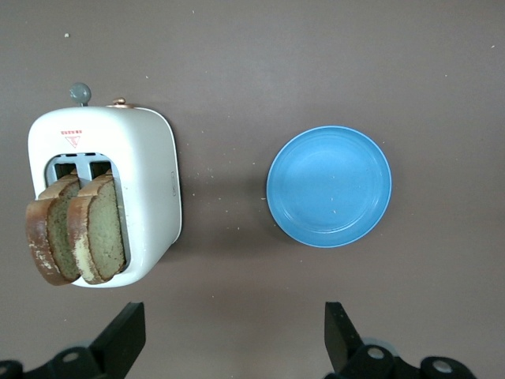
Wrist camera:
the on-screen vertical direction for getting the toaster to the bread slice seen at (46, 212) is down
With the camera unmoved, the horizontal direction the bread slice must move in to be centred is right.
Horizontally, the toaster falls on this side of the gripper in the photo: left
